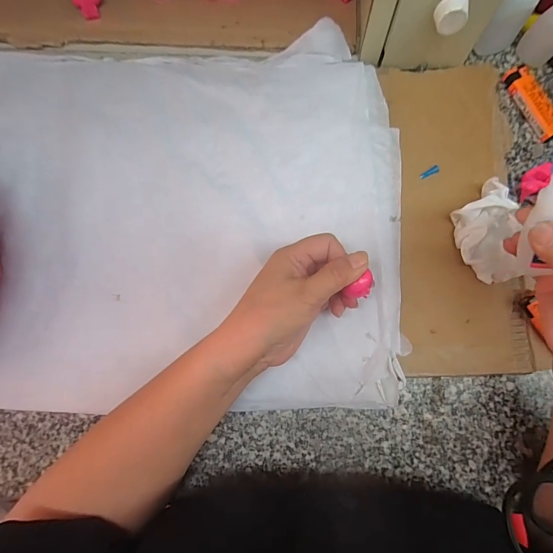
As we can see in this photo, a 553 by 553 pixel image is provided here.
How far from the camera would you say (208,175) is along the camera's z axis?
329 millimetres

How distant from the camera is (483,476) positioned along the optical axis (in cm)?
27.5

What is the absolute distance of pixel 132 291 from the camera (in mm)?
313

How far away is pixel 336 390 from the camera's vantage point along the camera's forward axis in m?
0.283

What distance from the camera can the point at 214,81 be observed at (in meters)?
0.344

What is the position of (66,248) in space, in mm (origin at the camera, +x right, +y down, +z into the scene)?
(-191, -24, 324)

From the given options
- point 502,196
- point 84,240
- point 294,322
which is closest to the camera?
point 294,322

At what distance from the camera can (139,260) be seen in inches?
12.54

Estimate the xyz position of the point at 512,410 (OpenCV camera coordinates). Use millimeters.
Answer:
(212, 121, 284)

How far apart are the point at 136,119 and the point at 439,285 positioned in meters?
0.324

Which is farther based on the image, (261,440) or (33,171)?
(33,171)

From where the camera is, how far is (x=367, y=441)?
0.940 feet

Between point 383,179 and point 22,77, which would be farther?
point 22,77

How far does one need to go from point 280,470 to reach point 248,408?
0.199ft

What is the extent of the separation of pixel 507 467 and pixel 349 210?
0.267 m

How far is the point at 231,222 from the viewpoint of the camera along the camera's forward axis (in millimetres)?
318

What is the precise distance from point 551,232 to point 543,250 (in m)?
0.011

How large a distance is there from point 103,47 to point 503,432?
52.8 cm

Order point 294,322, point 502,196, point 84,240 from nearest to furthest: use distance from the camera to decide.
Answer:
point 294,322 < point 502,196 < point 84,240

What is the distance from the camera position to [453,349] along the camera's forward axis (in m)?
0.291

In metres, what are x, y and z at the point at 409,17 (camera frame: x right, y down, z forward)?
(0.117, -0.225, 0.303)

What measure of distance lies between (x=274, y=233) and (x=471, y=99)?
244 mm

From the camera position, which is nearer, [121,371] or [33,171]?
[121,371]
